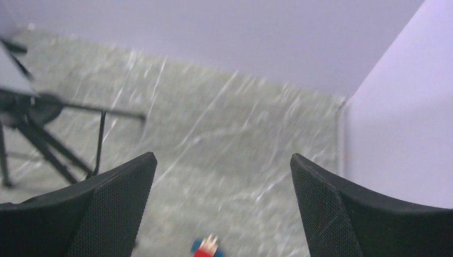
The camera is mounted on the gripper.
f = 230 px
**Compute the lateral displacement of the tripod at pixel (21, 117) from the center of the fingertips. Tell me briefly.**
About 28.2 centimeters to the left.

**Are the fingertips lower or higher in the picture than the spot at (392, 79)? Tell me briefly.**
The fingertips are lower in the picture.

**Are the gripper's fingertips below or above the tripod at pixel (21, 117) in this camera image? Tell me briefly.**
In the camera image, the gripper's fingertips are below the tripod at pixel (21, 117).

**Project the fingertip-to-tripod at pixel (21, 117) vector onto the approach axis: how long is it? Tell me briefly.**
Roughly 13.0 centimeters ahead of the tips.

